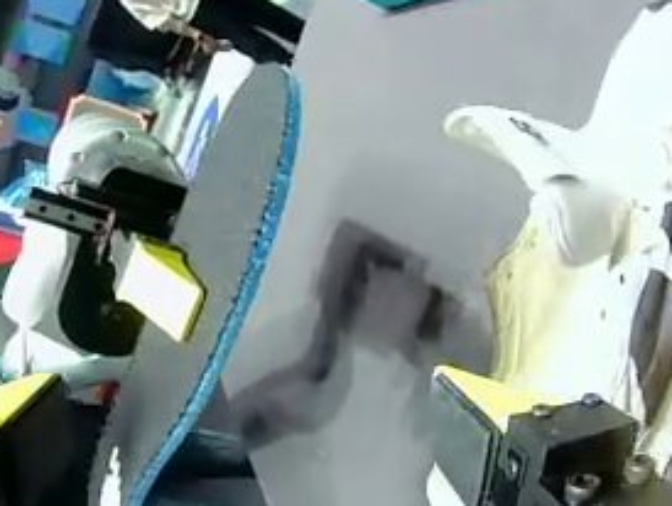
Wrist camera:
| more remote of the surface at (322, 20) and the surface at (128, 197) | The surface at (322, 20). |
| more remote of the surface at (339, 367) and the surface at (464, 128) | The surface at (339, 367). |
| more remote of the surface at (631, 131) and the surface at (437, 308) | The surface at (437, 308). |
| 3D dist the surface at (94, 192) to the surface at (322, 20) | 74.3 centimetres. |
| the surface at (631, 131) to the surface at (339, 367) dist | 40.0 centimetres. |
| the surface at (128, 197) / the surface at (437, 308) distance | 27.2 centimetres. |
